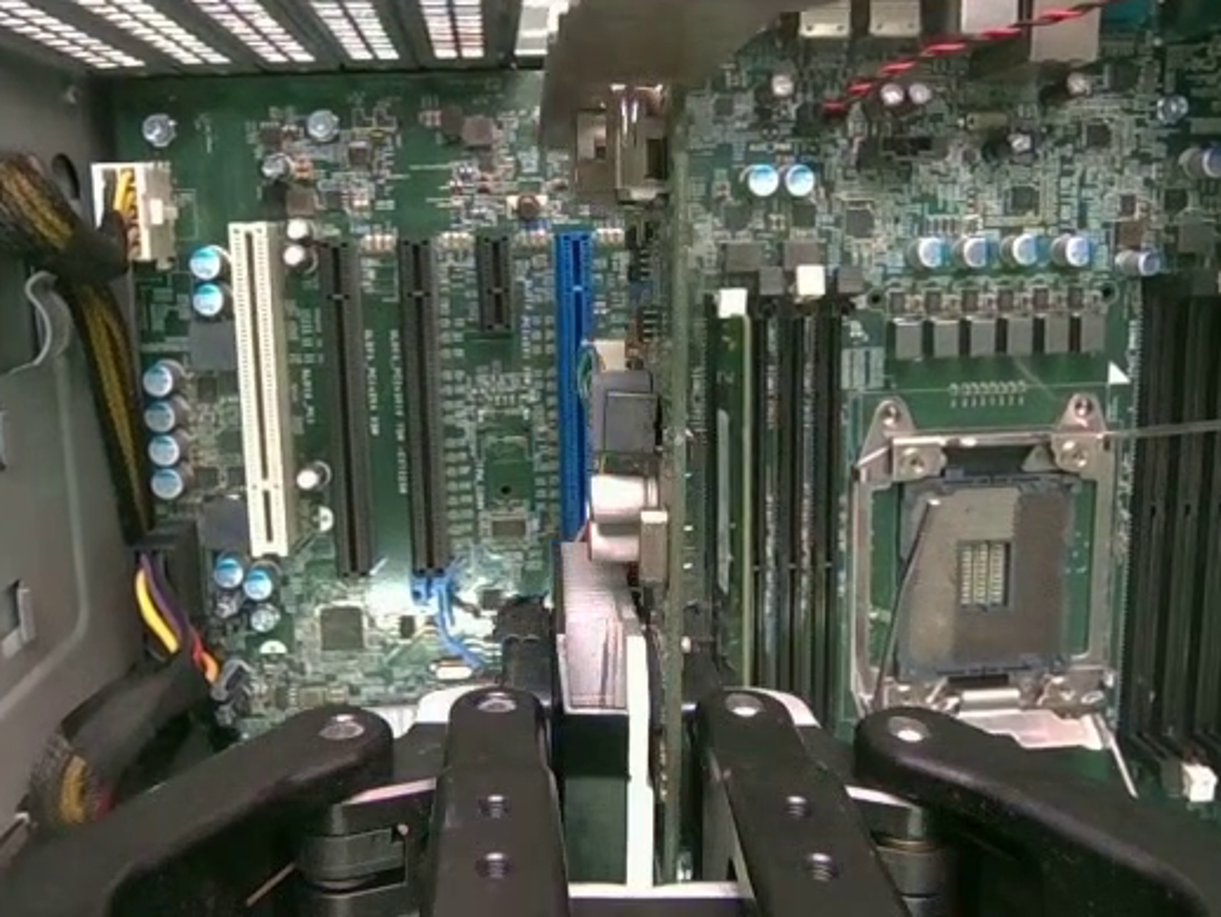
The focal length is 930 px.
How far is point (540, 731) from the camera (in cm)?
10.6
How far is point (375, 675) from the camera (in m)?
0.257
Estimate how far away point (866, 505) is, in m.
0.258
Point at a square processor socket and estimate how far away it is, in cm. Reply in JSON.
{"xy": [981, 609], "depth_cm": 26.3}
